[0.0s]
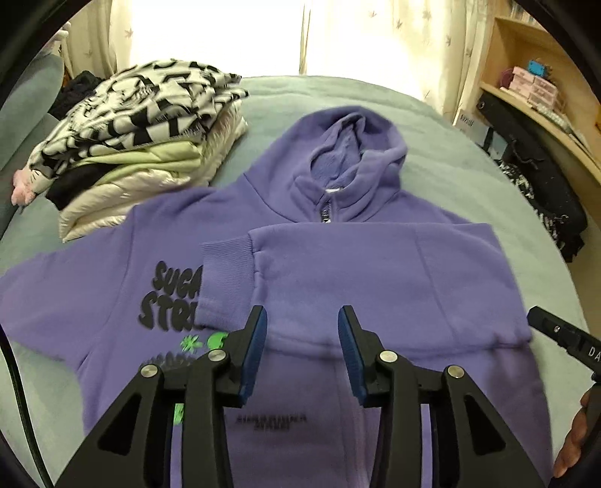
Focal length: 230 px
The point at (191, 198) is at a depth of 247 millimetres.
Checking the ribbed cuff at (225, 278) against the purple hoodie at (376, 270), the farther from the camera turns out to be the purple hoodie.
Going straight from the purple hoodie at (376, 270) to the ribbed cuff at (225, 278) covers 145 millimetres.
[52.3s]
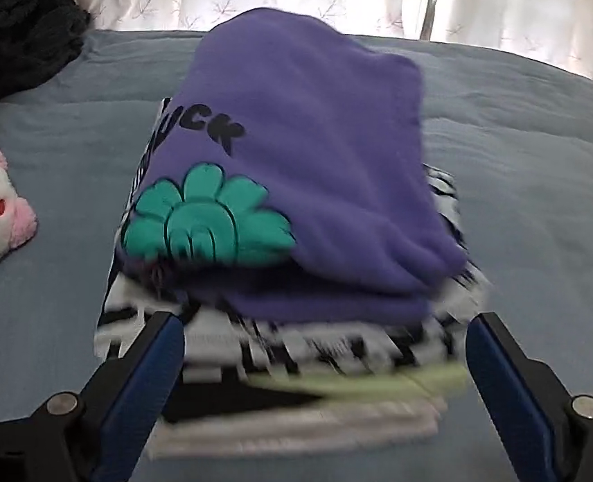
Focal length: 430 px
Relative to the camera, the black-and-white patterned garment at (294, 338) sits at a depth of 328 millimetres.
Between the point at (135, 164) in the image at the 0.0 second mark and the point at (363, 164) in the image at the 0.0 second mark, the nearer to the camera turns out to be the point at (135, 164) in the image at the 0.0 second mark.
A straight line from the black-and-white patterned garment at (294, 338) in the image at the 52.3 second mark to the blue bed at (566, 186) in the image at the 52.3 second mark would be 641 millimetres long.
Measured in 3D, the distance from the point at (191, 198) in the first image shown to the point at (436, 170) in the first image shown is 440 millimetres.
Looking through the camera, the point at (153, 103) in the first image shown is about 175 millimetres away.
